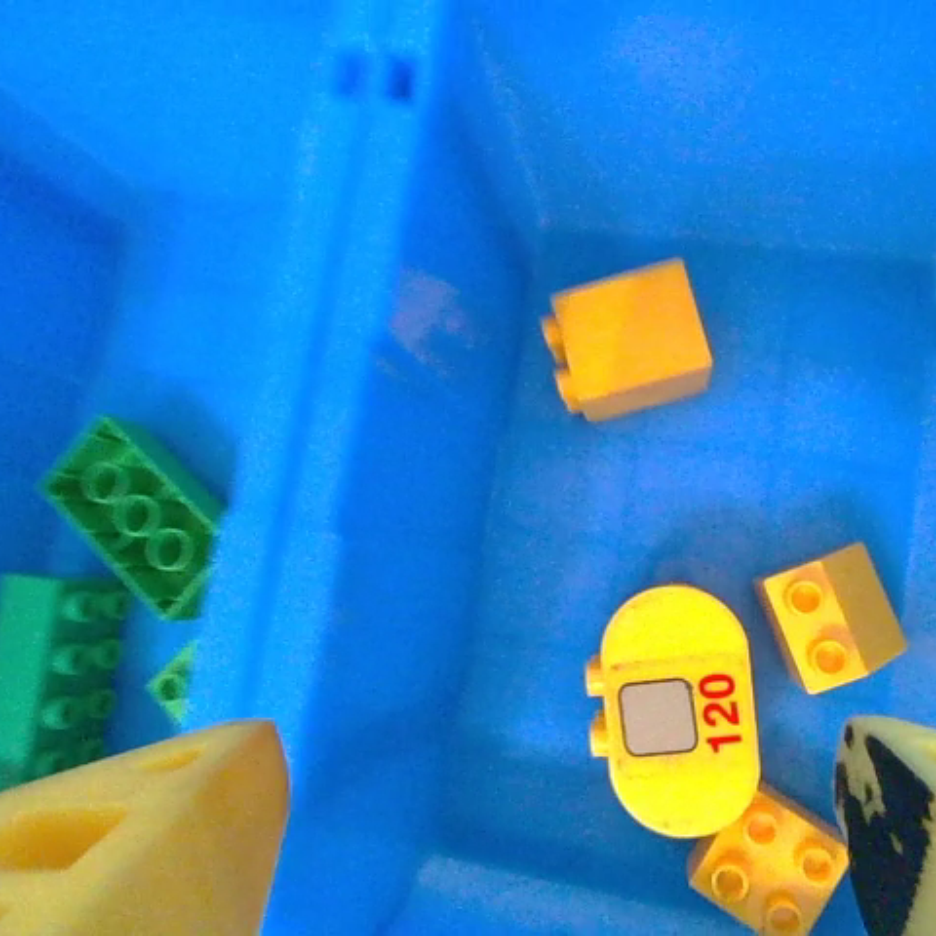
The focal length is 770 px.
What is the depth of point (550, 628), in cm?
23.6
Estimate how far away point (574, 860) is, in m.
0.226
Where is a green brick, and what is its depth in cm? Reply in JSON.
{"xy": [147, 515], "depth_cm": 24.4}
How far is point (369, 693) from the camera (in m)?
0.162
